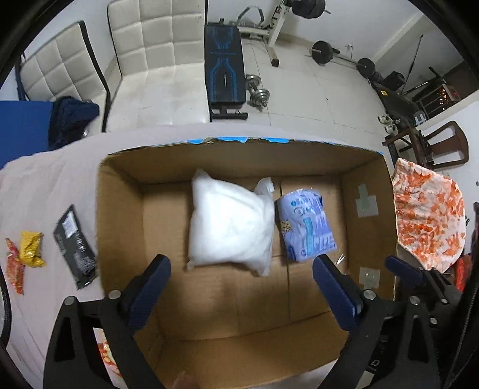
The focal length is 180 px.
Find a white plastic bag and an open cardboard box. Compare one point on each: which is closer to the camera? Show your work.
White plastic bag: at (229, 224), depth ~ 19.3 cm
Open cardboard box: at (120, 209), depth ~ 16.6 cm
Comparison: 16.6 < 19.3
Closer to the camera: open cardboard box
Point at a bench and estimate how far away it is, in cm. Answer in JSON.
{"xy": [224, 69], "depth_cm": 99.3}
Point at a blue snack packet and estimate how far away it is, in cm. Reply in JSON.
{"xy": [308, 227], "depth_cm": 22.7}
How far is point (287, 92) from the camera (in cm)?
123.5
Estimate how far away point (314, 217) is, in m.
0.224
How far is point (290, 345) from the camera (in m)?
0.187
